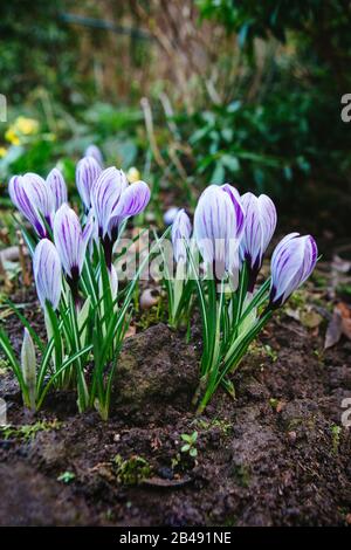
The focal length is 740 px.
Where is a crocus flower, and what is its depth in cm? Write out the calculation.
Location: (256, 232)
Edge pixels: (250, 291), (261, 194)
Apparent size = √((261 − 250)² + (291 − 194)²) = 98 px
True size ≈ 5.2 cm
Depth = focal length × true size ÷ apparent size = 740 × 5.2 ÷ 98 = 39.3 cm
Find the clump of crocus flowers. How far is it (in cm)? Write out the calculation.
Location: (235, 277)
Edge pixels: (200, 411), (247, 193)
Apparent size = √((247 − 200)² + (411 − 193)²) = 223 px
True size ≈ 12.1 cm
Depth = focal length × true size ÷ apparent size = 740 × 12.1 ÷ 223 = 40.2 cm
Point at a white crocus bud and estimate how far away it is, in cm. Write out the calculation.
Location: (29, 368)
Edge pixels: (26, 329), (33, 410)
Apparent size = √((33 − 26)² + (410 − 329)²) = 81 px
True size ≈ 4.2 cm
Depth = focal length × true size ÷ apparent size = 740 × 4.2 ÷ 81 = 38.4 cm
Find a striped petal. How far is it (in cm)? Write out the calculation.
Location: (215, 228)
Edge pixels: (213, 185), (219, 277)
Apparent size = √((219 − 213)² + (277 − 185)²) = 92 px
True size ≈ 4.8 cm
Depth = focal length × true size ÷ apparent size = 740 × 4.8 ÷ 92 = 38.6 cm
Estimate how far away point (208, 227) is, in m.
0.384
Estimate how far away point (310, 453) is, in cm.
40.2
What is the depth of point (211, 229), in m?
0.385
